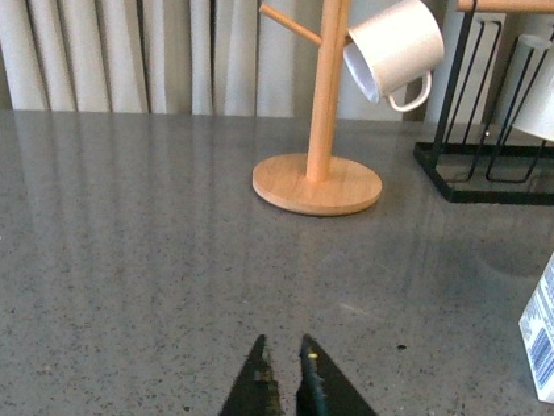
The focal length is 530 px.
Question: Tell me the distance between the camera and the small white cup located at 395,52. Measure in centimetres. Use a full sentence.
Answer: Relative to the camera, the small white cup located at 395,52 sits at a depth of 45.1 cm.

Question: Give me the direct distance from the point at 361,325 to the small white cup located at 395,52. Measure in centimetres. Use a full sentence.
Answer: The distance of the point at 361,325 from the small white cup located at 395,52 is about 23.5 cm.

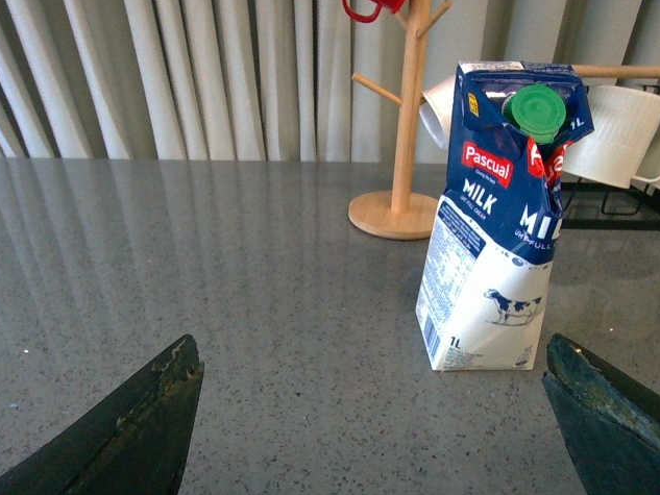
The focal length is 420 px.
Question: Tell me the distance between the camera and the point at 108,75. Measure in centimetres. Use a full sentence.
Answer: Relative to the camera, the point at 108,75 sits at a depth of 65.8 cm.

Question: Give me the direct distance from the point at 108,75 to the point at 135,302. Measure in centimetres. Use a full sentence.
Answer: The distance of the point at 108,75 from the point at 135,302 is about 47.2 cm.

